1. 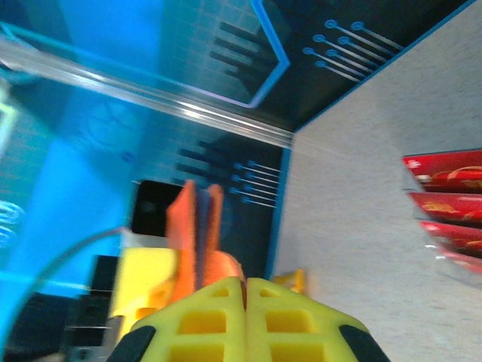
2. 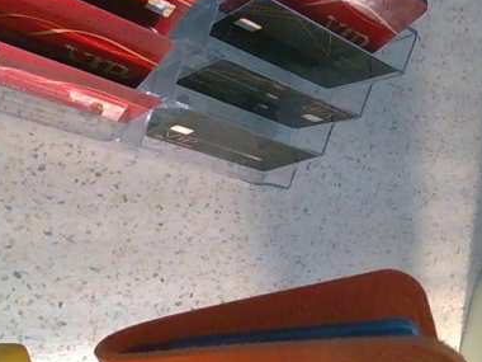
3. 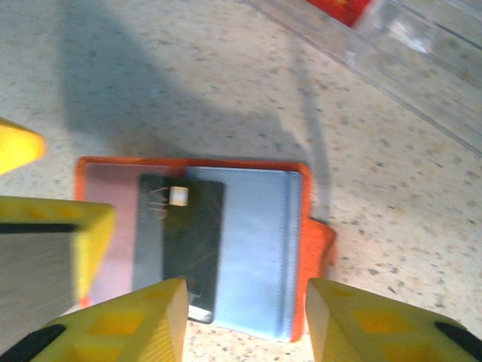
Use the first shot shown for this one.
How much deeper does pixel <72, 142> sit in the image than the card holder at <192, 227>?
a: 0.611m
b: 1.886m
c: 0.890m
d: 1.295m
a
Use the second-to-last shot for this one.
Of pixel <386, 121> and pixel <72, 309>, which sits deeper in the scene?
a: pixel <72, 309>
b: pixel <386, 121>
b
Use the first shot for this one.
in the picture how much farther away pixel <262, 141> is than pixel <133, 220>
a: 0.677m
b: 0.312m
a
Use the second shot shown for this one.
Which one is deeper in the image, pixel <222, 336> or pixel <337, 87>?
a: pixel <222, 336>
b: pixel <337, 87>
b
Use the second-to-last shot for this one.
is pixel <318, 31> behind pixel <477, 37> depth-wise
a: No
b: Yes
a
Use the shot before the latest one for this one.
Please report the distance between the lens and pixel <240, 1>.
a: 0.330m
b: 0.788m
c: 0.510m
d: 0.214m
d
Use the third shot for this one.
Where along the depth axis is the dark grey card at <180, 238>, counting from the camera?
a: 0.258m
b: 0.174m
b
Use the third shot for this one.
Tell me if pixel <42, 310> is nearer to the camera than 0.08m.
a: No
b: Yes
a
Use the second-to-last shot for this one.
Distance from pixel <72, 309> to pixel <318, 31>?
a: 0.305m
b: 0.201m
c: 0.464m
b
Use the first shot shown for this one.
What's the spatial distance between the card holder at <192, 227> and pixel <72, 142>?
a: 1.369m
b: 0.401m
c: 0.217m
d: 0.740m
d
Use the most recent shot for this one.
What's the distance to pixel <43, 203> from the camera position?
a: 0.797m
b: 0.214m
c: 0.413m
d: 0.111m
d
